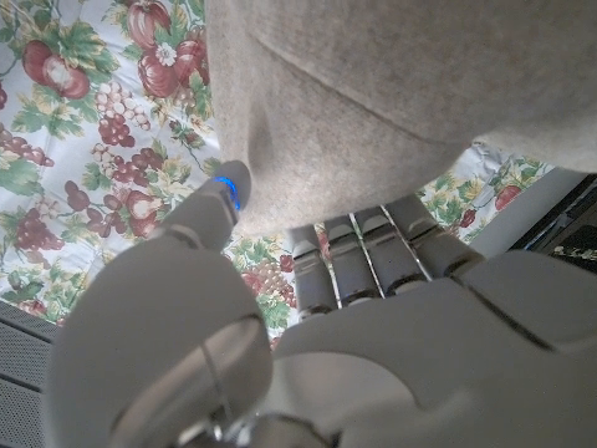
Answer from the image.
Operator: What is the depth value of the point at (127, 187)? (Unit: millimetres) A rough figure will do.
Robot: approximately 534 millimeters
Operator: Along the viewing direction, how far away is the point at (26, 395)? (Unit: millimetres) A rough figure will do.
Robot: approximately 992 millimeters
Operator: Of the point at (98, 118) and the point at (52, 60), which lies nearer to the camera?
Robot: the point at (52, 60)
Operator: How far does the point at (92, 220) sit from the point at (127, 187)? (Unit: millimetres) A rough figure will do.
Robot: approximately 100 millimeters
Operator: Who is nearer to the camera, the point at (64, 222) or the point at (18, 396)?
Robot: the point at (64, 222)
